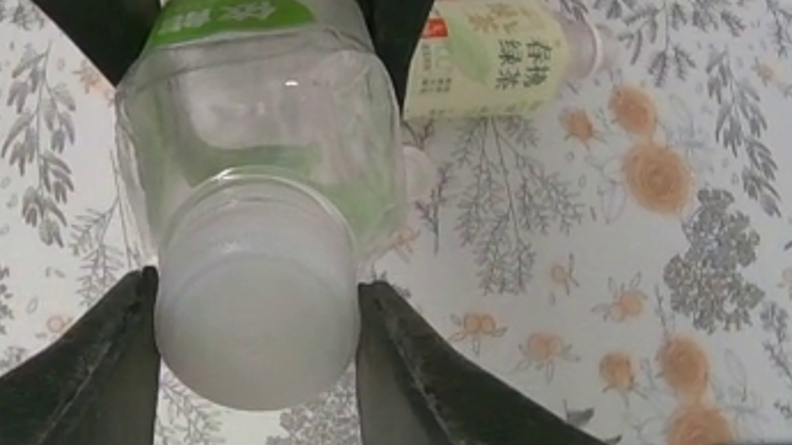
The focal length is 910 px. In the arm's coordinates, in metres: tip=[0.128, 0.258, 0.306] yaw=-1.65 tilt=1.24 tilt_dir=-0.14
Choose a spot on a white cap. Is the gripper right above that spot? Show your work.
White cap: pixel (255, 299)
Where the gripper would land: (257, 298)
Offset right in the picture ≈ -0.003 m
Offset up in the picture ≈ -0.003 m
Picture right, in the arm's axes = (cos(yaw), sin(yaw)) = (cos(-1.65), sin(-1.65)) = (-0.079, -0.997)
Picture up, in the arm's axes = (-sin(yaw), cos(yaw)) = (0.997, -0.079)
Move = offset right · picture right + offset up · picture up = -0.003 · (-0.079, -0.997) + (-0.003) · (0.997, -0.079) = (-0.003, 0.003) m
New position = tip + move = (0.128, 0.258) + (-0.003, 0.003) = (0.125, 0.261) m
Distance to move = √((-0.003)² + 0.003²) = 0.004 m
Lined up (within 0.02 m)? 0.004 < 0.02, so yes
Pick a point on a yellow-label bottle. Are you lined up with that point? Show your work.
Yellow-label bottle: pixel (497, 58)
Where the gripper would land: (257, 298)
Offset right in the picture ≈ 0.159 m
Offset up in the picture ≈ 0.188 m
Picture right, in the arm's axes = (cos(yaw), sin(yaw)) = (cos(-1.65), sin(-1.65)) = (-0.079, -0.997)
Picture up, in the arm's axes = (-sin(yaw), cos(yaw)) = (0.997, -0.079)
Move = offset right · picture right + offset up · picture up = 0.159 · (-0.079, -0.997) + 0.188 · (0.997, -0.079) = (0.175, -0.173) m
New position = tip + move = (0.128, 0.258) + (0.175, -0.173) = (0.303, 0.085) m
Distance to move = √(0.175² + (-0.173)²) = 0.246 m
Lined up (within 0.02 m)? 0.246 ≥ 0.02, so no
